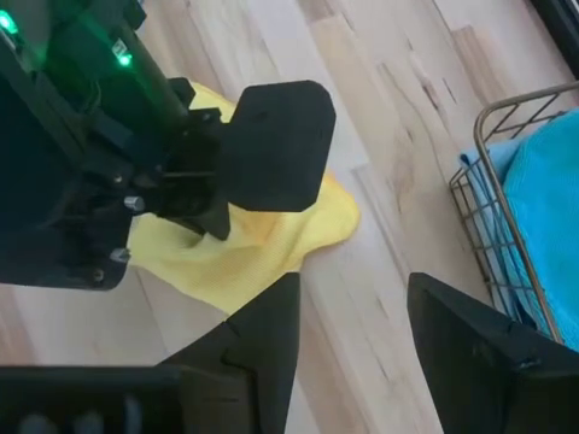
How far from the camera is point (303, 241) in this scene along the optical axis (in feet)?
1.049

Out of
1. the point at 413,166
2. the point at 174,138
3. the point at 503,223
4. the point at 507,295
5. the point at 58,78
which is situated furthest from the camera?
the point at 413,166

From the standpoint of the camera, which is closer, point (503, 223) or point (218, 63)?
point (503, 223)

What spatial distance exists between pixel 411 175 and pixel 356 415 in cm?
20.7

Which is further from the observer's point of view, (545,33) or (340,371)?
(545,33)

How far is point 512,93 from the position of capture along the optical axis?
0.360 meters

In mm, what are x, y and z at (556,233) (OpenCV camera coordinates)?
(199, 12, 275)

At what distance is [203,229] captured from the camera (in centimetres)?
24.8

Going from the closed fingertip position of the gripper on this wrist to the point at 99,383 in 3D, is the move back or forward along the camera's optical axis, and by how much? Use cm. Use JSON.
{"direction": "back", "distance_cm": 7.2}

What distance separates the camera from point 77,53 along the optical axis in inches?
5.52

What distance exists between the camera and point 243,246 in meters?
0.322

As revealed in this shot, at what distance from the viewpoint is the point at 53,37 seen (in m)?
0.133

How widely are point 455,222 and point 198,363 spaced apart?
1.051ft

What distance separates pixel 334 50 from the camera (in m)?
0.368

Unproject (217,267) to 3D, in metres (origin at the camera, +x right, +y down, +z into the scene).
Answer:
(-0.057, 0.041, 0.320)

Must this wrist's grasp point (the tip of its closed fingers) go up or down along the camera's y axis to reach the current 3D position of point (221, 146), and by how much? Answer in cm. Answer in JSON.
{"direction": "up", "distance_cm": 4.8}

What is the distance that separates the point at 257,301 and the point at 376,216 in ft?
0.876

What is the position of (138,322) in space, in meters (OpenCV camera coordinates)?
(-0.121, 0.085, 0.321)

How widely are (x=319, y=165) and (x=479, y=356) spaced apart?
0.351 ft

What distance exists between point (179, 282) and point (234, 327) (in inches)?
10.36

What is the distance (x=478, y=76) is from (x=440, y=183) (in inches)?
4.60

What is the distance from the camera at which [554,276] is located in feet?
0.912

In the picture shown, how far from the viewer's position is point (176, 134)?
0.184 metres

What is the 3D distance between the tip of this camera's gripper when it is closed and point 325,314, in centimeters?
22.3

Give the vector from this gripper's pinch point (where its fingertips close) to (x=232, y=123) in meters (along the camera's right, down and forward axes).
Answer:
(-0.043, -0.059, 0.061)

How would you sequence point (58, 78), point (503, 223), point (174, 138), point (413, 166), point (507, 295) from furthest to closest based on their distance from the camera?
point (413, 166)
point (507, 295)
point (503, 223)
point (174, 138)
point (58, 78)

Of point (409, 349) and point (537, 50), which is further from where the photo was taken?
point (537, 50)
